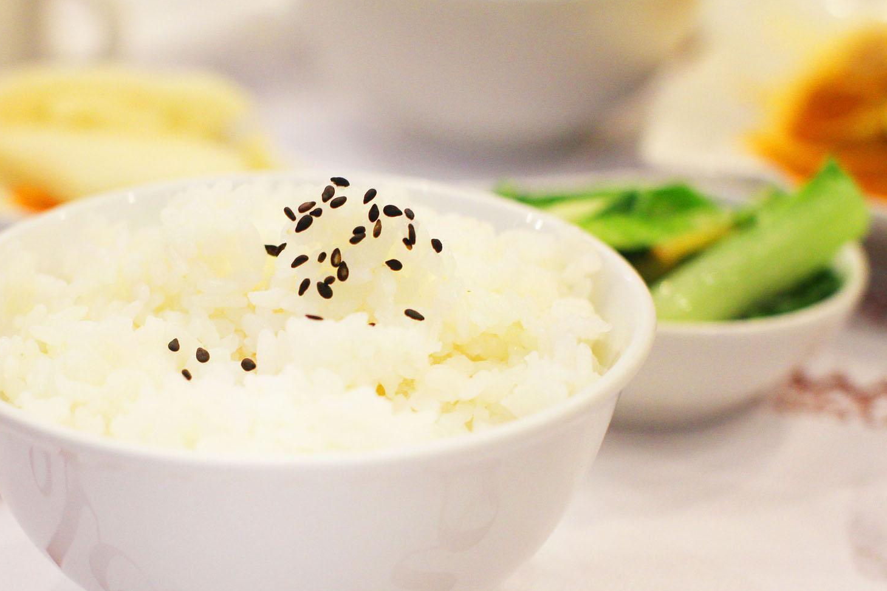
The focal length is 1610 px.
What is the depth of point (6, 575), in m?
0.302
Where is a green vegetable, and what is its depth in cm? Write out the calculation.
Position in the image: (635, 214)
Opposite edges: (497, 191), (731, 221)
Apparent size = √((731 - 497)² + (221 - 191)²) = 236 px
True size ≈ 5.1 cm
Depth = focal length × true size / apparent size = 1610 × 5.1 / 236 = 34.8 cm
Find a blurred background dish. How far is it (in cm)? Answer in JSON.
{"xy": [56, 146], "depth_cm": 39.8}
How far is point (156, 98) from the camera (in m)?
0.446
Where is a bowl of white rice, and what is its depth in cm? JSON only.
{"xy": [290, 395], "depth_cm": 24.8}
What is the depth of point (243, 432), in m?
0.243
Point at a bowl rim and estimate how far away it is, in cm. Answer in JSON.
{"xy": [328, 457], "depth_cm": 23.5}
